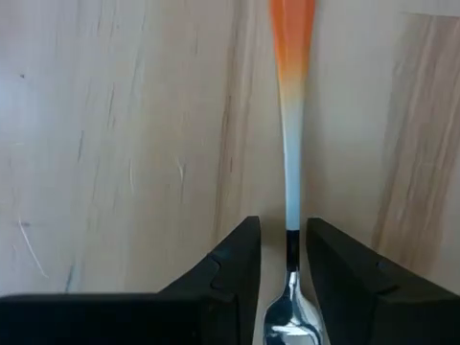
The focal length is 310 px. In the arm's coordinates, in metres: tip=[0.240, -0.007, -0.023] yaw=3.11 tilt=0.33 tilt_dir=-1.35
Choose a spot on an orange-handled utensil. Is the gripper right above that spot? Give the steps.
Orange-handled utensil: at (290, 144)
Where the gripper would land: (285, 229)
Gap right in the picture ≈ 0.001 m
Gap up in the picture ≈ 0.029 m
Picture right, in the arm's axes = (cos(yaw), sin(yaw)) = (cos(3.11), sin(3.11)) = (-1.000, 0.032)
Picture up, in the arm's axes = (-sin(yaw), cos(yaw)) = (-0.032, -1.000)
Move = gap right · picture right + gap up · picture up = 0.001 · (-1.000, 0.032) + 0.029 · (-0.032, -1.000) = (-0.002, -0.029) m
Goal = tip + move = (0.240, -0.007) + (-0.002, -0.029) = (0.238, -0.036) m
Distance to move = √((-0.002)² + (-0.029)²) = 0.029 m
Lined up (within 0.02 m)? 0.029 ≥ 0.02, so no
